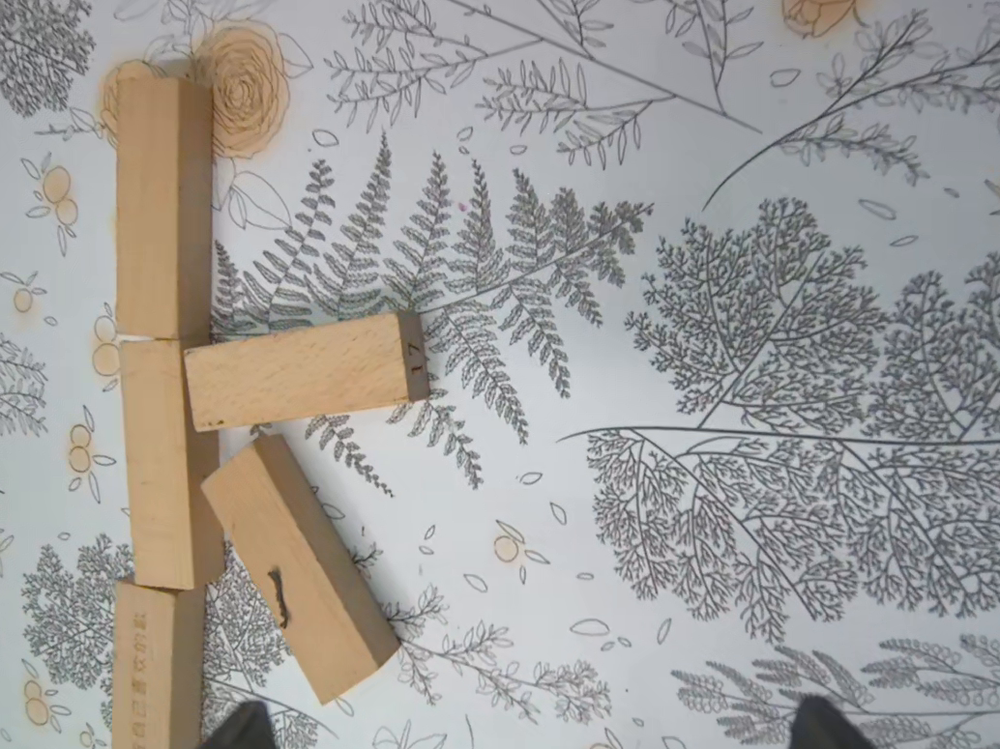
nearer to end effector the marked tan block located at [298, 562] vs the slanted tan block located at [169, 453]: The marked tan block
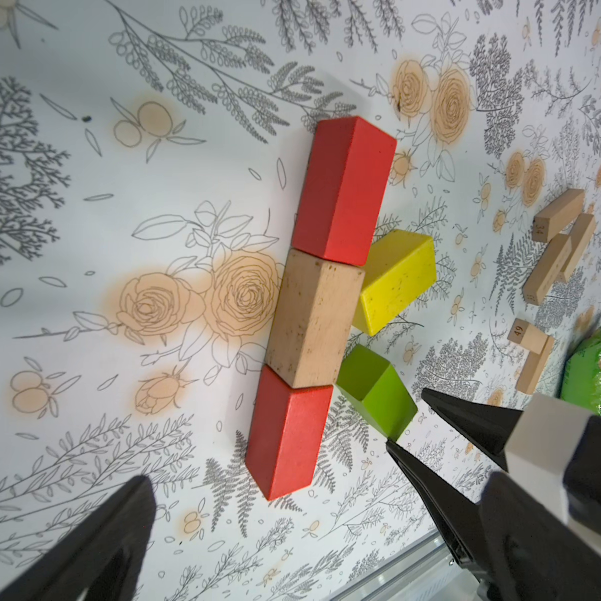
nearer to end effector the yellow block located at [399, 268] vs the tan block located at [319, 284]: The tan block
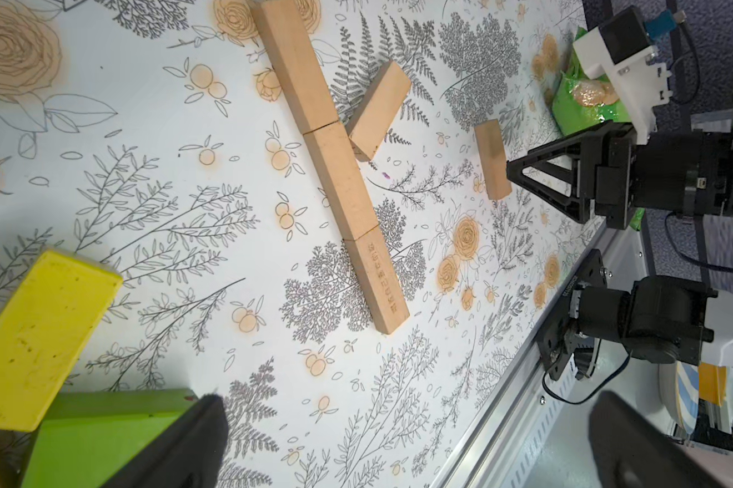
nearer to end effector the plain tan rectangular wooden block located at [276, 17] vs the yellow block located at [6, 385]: The yellow block
